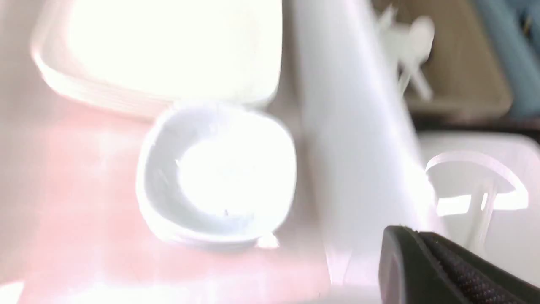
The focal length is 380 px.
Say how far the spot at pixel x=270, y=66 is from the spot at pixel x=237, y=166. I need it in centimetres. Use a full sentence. The spot at pixel x=237, y=166 lies at a distance from the spot at pixel x=270, y=66 of about 12.7 cm.
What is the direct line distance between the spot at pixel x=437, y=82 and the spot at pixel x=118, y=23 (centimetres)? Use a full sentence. The real-world distance between the spot at pixel x=437, y=82 and the spot at pixel x=118, y=23 is approximately 42.3 cm.
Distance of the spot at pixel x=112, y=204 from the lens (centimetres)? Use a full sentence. The z-distance from the camera to the spot at pixel x=112, y=204 is 35.5 cm.
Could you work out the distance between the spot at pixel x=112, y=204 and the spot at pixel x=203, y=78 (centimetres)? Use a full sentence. The estimated distance from the spot at pixel x=203, y=78 to the spot at pixel x=112, y=204 is 14.7 cm.
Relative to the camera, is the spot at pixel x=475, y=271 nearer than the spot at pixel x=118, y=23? Yes.
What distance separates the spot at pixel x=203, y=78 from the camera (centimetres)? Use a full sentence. The spot at pixel x=203, y=78 lies at roughly 37.4 cm from the camera.
